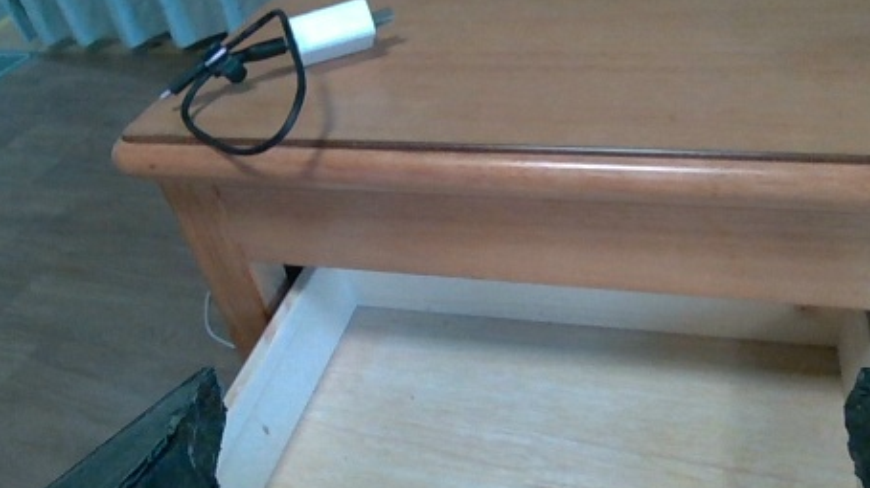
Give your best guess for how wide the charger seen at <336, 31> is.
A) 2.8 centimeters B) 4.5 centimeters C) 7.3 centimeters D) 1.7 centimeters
A)
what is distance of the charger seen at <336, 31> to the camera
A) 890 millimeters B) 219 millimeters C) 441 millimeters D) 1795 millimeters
C)
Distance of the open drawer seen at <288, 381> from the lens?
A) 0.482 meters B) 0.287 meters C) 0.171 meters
A)
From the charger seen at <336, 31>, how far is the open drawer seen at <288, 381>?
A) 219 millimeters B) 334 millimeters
A)
